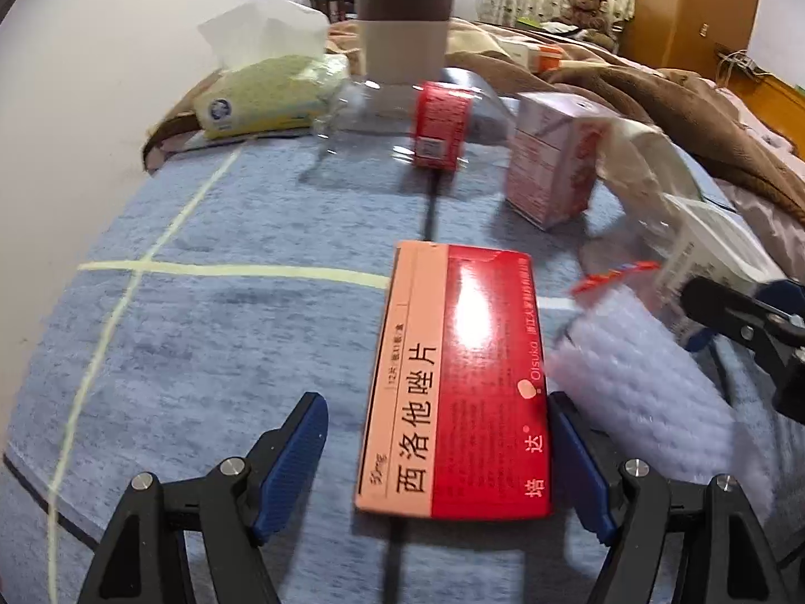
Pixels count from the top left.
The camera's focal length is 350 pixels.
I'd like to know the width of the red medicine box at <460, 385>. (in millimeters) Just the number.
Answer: 58
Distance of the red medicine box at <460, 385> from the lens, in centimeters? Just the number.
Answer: 10.9
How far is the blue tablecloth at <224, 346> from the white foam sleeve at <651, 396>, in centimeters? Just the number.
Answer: 15.8
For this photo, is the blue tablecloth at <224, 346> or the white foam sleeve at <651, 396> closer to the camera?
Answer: white foam sleeve
